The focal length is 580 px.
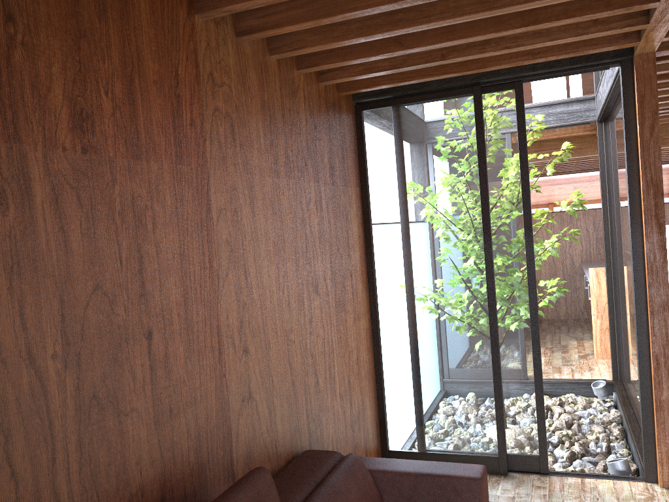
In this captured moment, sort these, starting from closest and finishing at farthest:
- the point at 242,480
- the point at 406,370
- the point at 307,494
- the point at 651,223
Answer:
the point at 242,480
the point at 307,494
the point at 651,223
the point at 406,370

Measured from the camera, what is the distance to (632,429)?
390 centimetres

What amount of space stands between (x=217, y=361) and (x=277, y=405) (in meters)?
0.50

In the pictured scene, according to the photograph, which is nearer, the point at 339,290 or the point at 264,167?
the point at 264,167

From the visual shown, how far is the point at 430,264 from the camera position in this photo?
11.5 ft

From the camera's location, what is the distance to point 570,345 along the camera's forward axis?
6628 millimetres

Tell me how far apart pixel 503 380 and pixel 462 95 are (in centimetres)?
169

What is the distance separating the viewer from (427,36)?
2.57 m

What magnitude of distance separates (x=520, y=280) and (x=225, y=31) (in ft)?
6.97

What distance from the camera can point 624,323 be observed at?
453 centimetres

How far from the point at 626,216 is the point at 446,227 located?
1374 mm

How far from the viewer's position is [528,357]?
3375 millimetres

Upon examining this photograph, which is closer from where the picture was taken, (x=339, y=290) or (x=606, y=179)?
(x=339, y=290)

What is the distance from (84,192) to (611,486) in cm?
306

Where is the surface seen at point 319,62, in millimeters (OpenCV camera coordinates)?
(-118, -913, 2758)

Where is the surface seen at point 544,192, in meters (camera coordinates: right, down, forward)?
(2.90, -0.89, 8.37)

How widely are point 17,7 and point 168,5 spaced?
613 mm

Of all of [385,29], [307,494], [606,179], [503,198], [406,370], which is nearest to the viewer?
[307,494]

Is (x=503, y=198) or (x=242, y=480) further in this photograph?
(x=503, y=198)

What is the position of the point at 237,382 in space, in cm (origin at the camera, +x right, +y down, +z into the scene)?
(-39, 47, 213)

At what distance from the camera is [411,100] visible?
3.46 metres

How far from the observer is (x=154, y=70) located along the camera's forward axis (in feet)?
5.87

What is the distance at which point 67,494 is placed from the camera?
4.55 ft
